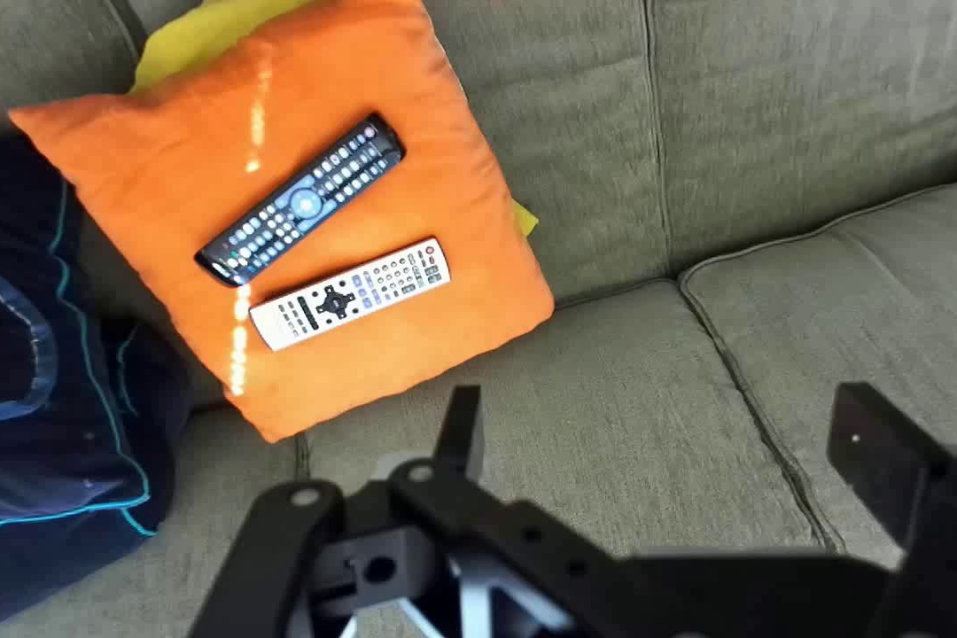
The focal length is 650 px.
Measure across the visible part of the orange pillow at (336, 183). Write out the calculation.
Physical size ~ 36.0 cm
Edges: (145, 284), (470, 113)
Size in pixels = sqrt((470 - 145)**2 + (284 - 113)**2) = 367 px
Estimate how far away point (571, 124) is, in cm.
83.7
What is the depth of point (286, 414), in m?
0.733
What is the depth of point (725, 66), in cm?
86.2
